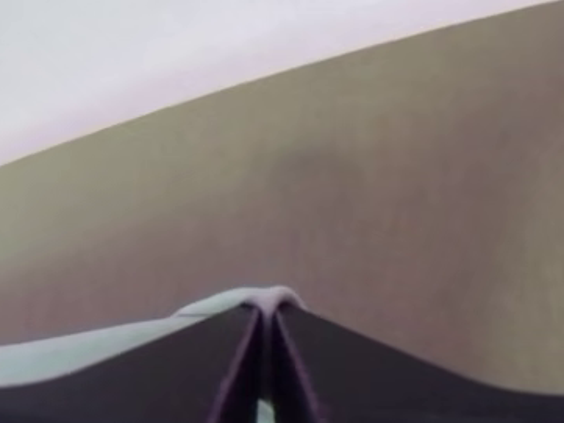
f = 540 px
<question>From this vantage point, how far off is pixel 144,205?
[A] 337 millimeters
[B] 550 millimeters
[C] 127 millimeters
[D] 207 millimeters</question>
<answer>[D] 207 millimeters</answer>
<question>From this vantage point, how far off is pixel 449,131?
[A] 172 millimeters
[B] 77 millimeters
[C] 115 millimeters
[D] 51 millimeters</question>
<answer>[A] 172 millimeters</answer>
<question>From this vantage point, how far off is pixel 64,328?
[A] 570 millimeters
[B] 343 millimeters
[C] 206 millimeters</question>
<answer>[C] 206 millimeters</answer>
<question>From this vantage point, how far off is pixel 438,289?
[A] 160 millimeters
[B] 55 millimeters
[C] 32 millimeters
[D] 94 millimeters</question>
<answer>[A] 160 millimeters</answer>
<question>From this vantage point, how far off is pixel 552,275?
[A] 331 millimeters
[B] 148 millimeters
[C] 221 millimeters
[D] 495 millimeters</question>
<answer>[B] 148 millimeters</answer>
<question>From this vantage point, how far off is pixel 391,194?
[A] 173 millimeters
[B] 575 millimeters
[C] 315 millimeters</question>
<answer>[A] 173 millimeters</answer>
